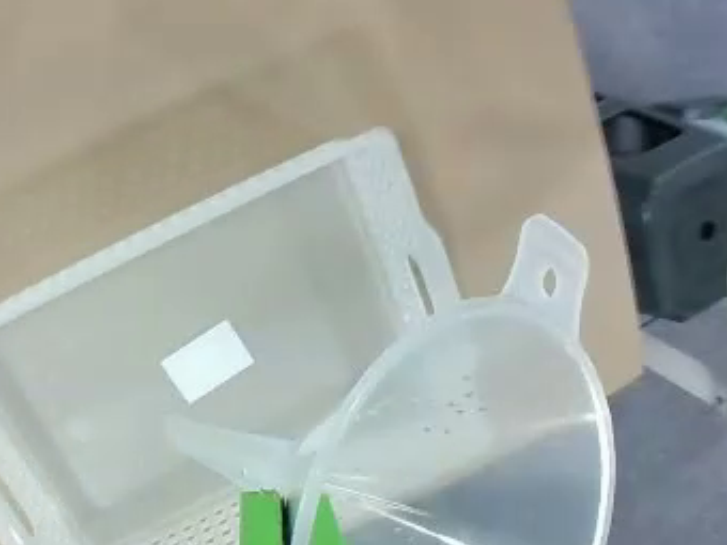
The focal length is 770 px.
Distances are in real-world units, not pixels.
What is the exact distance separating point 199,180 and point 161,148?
0.031 metres

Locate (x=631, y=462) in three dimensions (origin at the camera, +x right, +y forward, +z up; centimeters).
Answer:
(68.5, 182.9, -46.3)

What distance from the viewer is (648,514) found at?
1.909 m

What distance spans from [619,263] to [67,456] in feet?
1.405

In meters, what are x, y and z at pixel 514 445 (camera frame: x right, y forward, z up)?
(0.038, 0.188, -0.043)

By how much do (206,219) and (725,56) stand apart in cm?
164.1

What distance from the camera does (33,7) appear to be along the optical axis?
1.305ft

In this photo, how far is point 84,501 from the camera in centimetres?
47.7

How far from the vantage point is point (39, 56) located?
40.6 cm

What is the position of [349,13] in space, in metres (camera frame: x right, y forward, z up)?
(-0.006, 0.464, 0.161)

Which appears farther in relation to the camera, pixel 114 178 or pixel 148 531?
pixel 148 531

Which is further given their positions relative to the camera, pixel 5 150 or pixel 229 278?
pixel 229 278

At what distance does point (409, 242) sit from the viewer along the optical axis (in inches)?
17.71

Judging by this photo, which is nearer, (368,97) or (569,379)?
(569,379)

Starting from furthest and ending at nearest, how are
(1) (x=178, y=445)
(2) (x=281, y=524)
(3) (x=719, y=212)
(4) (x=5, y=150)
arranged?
(3) (x=719, y=212) → (1) (x=178, y=445) → (4) (x=5, y=150) → (2) (x=281, y=524)

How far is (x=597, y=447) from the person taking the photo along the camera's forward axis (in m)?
0.176

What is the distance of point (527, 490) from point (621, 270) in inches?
17.12

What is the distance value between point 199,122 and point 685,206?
0.971m

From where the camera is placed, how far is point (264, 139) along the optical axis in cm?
46.5

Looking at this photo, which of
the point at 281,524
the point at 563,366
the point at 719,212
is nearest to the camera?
the point at 281,524

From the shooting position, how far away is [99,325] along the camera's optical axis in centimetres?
45.6

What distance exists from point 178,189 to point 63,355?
0.127 m

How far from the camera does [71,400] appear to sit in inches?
18.10
